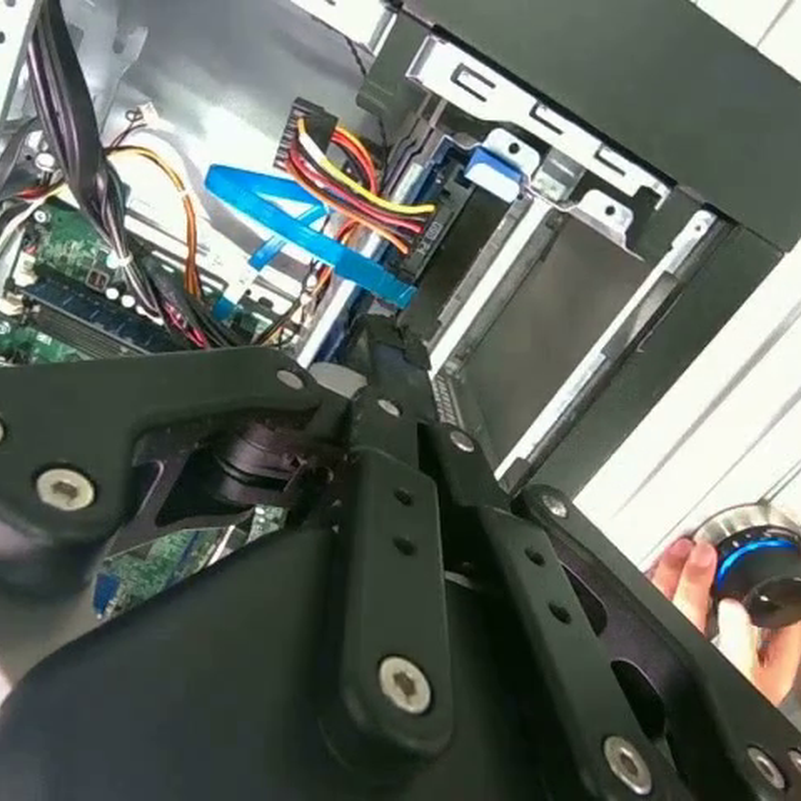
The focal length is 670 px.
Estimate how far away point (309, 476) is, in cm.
11.5
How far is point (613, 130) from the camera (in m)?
0.178
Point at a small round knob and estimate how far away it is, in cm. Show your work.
Position in the image: (761, 573)
Edge pixels: (741, 504), (773, 628)
Apparent size = √((773 - 741)² + (628 - 504)²) = 128 px
True size ≈ 7.8 cm
Depth = focal length · true size / apparent size = 670 · 7.8 / 128 = 40.8 cm
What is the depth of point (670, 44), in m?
0.168
